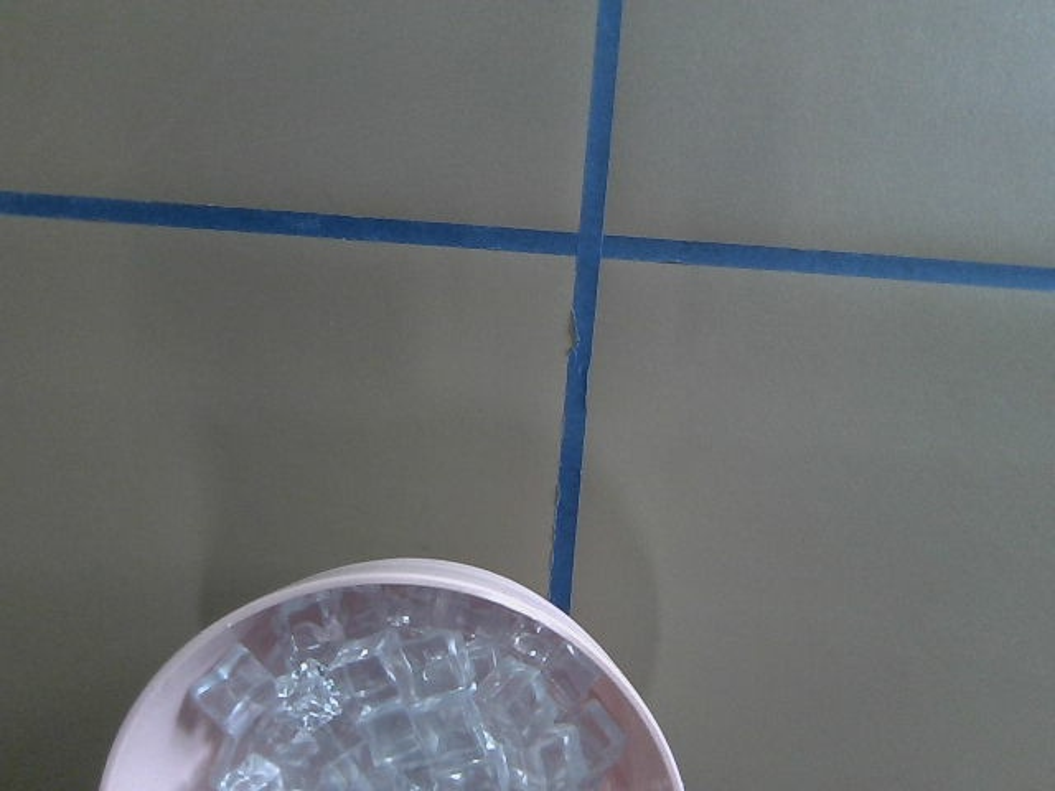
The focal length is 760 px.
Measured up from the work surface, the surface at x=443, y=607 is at 2.4 inches.
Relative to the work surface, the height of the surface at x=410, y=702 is 2.5 inches.
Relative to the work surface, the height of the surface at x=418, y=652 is 2.4 inches.
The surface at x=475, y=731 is 2.6 inches above the work surface.
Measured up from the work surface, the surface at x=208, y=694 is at 2.4 inches.
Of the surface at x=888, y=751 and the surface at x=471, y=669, the surface at x=471, y=669 is higher.
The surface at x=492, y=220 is 0.0 inches above the work surface.
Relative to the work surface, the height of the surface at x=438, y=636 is 2.4 inches.
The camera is 13.2 inches above the work surface.
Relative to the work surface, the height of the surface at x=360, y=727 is 2.4 inches.
